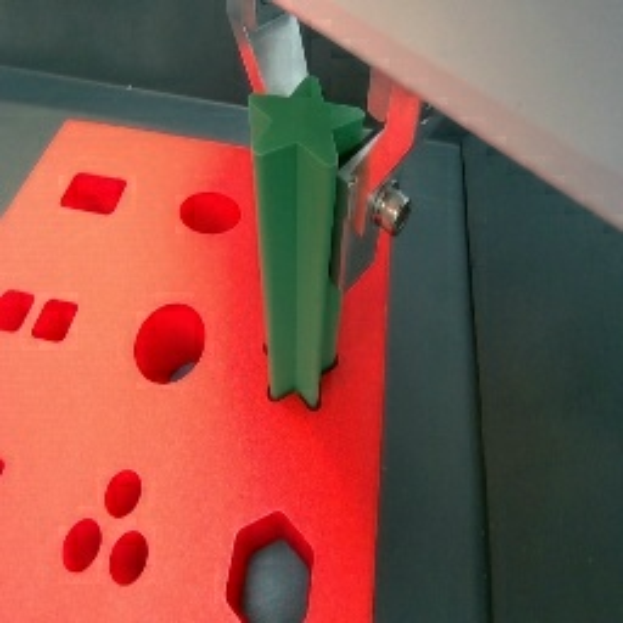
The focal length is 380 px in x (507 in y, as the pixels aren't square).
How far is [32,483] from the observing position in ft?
0.537

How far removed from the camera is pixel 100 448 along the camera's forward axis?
6.64 inches

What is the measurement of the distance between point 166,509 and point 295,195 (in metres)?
0.116

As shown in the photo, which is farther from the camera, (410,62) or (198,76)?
(198,76)

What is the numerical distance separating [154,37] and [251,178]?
178 millimetres

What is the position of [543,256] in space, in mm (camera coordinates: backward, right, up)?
(-239, 152, 26)

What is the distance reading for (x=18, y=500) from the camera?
0.528ft

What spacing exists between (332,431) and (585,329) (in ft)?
0.484

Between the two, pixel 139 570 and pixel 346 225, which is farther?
pixel 139 570

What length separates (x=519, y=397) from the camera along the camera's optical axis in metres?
0.218

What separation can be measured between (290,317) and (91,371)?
0.344ft

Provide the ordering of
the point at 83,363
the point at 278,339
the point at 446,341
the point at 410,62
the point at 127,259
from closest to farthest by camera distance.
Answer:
the point at 410,62 → the point at 278,339 → the point at 83,363 → the point at 127,259 → the point at 446,341

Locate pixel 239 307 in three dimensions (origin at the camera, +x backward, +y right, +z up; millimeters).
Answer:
(-201, -34, 1)

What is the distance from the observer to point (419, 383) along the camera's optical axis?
247 millimetres

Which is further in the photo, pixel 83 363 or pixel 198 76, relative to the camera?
pixel 198 76

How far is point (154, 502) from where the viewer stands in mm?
164

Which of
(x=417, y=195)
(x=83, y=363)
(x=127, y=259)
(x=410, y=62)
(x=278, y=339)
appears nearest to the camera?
(x=410, y=62)

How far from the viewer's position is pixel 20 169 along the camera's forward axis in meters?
0.314

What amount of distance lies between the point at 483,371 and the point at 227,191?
18.5cm

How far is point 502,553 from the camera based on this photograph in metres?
0.196

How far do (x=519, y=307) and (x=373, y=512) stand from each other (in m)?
0.145

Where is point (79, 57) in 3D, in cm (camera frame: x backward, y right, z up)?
(-35.3, -21.1, 17.9)

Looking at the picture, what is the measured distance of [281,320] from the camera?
0.489ft
